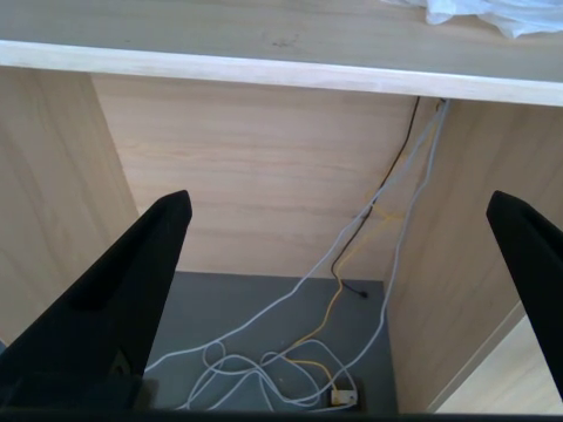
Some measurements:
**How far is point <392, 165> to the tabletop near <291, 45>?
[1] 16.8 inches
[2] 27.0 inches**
[2] 27.0 inches

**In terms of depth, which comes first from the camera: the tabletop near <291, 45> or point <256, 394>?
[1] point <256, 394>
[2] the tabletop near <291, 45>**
[2] the tabletop near <291, 45>

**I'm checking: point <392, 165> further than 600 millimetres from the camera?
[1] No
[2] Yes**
[2] Yes

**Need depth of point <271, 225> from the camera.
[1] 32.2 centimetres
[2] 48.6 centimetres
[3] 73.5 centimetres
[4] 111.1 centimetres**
[4] 111.1 centimetres

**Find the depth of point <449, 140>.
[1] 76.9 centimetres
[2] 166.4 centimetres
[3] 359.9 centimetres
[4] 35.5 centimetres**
[1] 76.9 centimetres

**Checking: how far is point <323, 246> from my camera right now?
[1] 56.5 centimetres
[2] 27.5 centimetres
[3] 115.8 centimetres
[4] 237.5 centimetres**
[3] 115.8 centimetres

